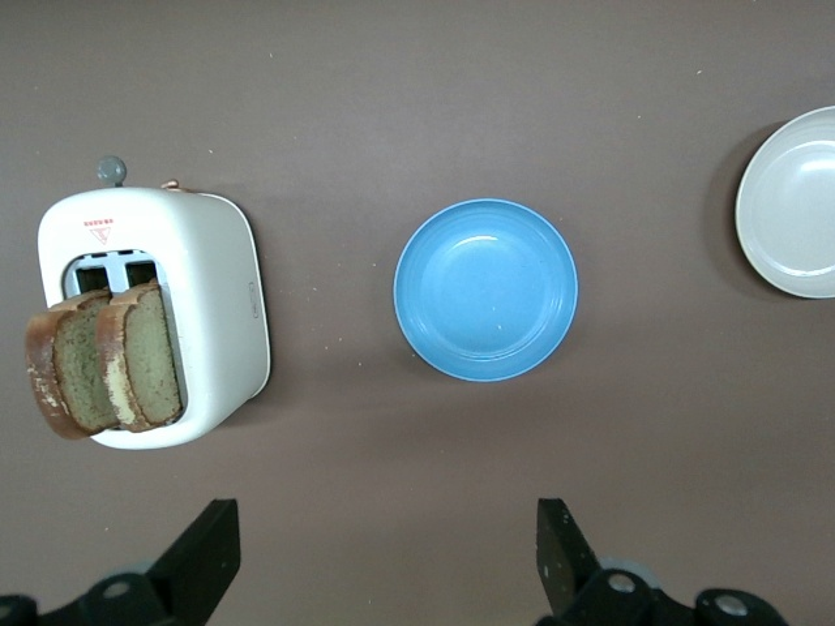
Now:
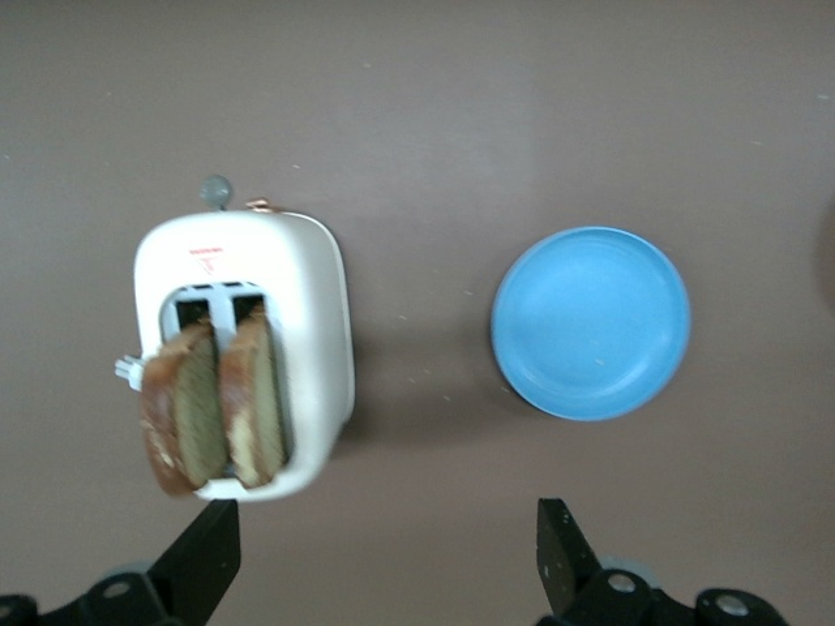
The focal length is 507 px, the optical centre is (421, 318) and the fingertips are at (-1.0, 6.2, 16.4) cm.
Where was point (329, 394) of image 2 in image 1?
[222, 351]
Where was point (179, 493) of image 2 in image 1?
[73, 437]
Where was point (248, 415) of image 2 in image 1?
[120, 361]
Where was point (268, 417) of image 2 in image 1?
[156, 369]
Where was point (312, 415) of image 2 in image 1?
[203, 369]
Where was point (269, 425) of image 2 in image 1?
[157, 376]
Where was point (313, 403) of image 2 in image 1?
[204, 358]
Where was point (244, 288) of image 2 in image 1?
[136, 256]
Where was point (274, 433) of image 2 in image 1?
[165, 384]
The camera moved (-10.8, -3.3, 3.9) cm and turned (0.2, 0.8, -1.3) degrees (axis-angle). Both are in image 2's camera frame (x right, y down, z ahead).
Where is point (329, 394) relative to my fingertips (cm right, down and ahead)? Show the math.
In image 1: (222, 351)
Lens distortion: small
With the camera's turn undone = (222, 351) rotated by (-0.2, -0.8, 1.3) degrees = (213, 348)
Disparity in x = 213 - 329 = -116 px
Pixels from centre = 213 - 421 = -208 px
Depth = (focal length * move right - pixels from centre * move ahead) / disparity = (507 * (-10.8) - (-208) * 3.9) / (-116) = (-5475.6 - (-811.2)) / (-116) = -4664.4 / (-116) = 40.2 cm
Right of the camera = (x - centre x) * depth / focal length = (329 - 421) * 40.2 / 507 = -7.3 cm
Down from the camera = (y - centre y) * depth / focal length = (394 - 318) * 40.2 / 507 = 6.0 cm
Offset = (right, down, depth) - fingertips = (-7.3, 6.0, 40.2) - (-1.0, 6.2, 16.4) = (-6.3, -0.2, 23.8) cm
Between the fingers? no
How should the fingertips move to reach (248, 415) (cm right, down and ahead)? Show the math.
In image 1: (120, 361)
Lens distortion: small
With the camera's turn undone = (120, 361) rotated by (-0.2, -0.8, 1.3) degrees = (109, 356)
Disparity in x = 109 - 248 = -139 px
Pixels from centre = 109 - 421 = -312 px
Depth = (focal length * move right - pixels from centre * move ahead) / disparity = (507 * (-10.8) - (-312) * 3.9) / (-139) = (-5475.6 - (-1216.8)) / (-139) = -4258.8 / (-139) = 30.6 cm
Right of the camera = (x - centre x) * depth / focal length = (248 - 421) * 30.6 / 507 = -10.4 cm
Down from the camera = (y - centre y) * depth / focal length = (415 - 318) * 30.6 / 507 = 5.9 cm
Offset = (right, down, depth) - fingertips = (-10.4, 5.9, 30.6) - (-1.0, 6.2, 16.4) = (-9.4, -0.3, 14.2) cm
Between the fingers? no
